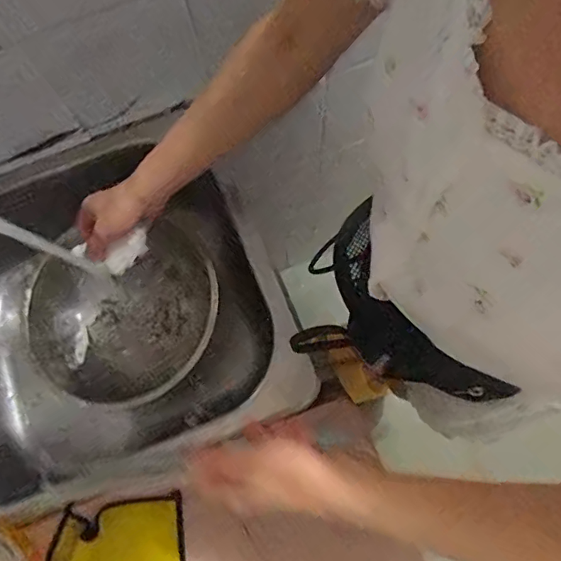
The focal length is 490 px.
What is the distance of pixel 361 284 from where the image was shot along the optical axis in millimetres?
475

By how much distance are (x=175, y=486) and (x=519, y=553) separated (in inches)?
12.03

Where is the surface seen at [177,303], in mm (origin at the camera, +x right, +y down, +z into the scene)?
(-120, 27, 573)

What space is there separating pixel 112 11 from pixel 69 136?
0.540 feet

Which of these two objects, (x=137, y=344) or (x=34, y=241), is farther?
(x=137, y=344)

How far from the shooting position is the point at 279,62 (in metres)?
0.414

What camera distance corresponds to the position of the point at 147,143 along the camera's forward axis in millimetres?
574

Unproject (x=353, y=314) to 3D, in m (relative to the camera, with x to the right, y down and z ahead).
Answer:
(0.071, 0.033, 0.475)

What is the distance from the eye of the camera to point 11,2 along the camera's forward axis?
15.49 inches

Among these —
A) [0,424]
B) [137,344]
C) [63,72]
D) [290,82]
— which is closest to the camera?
[290,82]

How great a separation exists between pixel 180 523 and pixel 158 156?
0.344 meters

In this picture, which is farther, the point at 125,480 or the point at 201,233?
the point at 201,233

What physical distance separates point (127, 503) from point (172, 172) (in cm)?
31.4

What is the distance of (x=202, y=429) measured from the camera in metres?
0.487

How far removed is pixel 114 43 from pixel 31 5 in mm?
78

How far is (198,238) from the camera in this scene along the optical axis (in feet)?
1.871

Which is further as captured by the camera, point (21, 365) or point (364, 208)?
point (21, 365)

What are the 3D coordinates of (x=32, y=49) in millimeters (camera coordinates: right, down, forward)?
(-221, -206, 440)

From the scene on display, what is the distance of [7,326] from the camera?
649mm

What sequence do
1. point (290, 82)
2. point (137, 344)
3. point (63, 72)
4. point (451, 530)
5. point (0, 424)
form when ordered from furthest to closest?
point (0, 424)
point (137, 344)
point (63, 72)
point (290, 82)
point (451, 530)

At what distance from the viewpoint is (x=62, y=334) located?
567 mm

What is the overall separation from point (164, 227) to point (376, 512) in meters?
0.387

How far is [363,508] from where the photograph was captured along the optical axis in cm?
28.1
